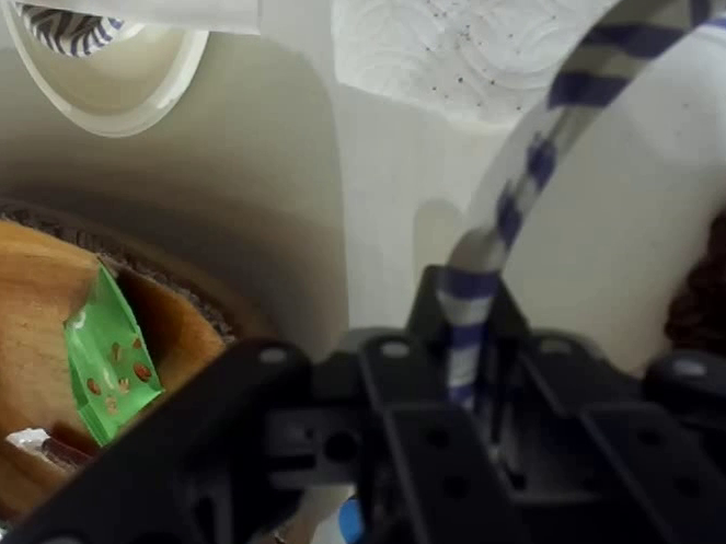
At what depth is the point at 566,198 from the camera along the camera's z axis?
1.025 ft

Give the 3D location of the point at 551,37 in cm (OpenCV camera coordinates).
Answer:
(6.9, -8.6, 29.8)

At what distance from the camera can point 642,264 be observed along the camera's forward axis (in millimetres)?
300

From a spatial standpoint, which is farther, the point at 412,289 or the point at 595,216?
the point at 412,289

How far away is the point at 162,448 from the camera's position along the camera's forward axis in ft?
0.336

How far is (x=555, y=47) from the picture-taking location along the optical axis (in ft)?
0.979

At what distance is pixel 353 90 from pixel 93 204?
24.0 centimetres

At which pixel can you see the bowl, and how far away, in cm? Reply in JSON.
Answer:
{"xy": [624, 191], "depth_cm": 29.7}

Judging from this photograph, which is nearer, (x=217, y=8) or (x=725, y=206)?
(x=725, y=206)

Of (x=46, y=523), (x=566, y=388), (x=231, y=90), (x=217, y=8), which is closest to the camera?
(x=46, y=523)

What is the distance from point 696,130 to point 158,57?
277mm

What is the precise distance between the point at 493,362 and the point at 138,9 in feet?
0.987

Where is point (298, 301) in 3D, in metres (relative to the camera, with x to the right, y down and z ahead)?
(-0.034, 0.015, 0.421)

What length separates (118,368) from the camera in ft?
1.579

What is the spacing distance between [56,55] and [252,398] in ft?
1.439

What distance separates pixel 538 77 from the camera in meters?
0.306

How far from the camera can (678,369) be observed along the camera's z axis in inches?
4.94

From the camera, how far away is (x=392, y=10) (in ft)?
1.101
